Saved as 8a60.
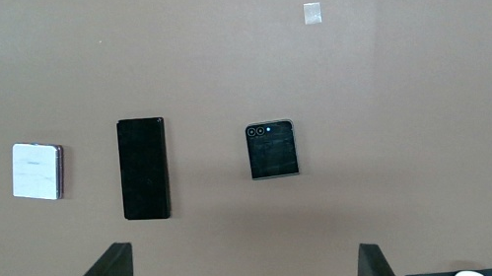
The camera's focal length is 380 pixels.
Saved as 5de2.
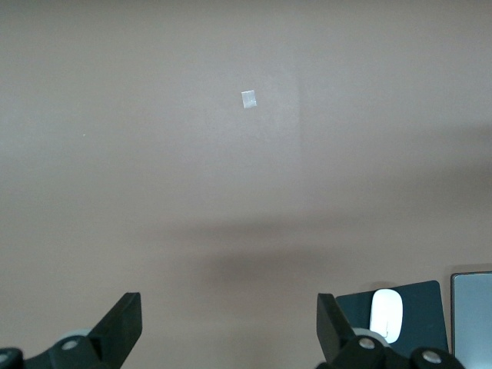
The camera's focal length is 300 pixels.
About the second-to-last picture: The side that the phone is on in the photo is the left.
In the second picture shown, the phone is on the right.
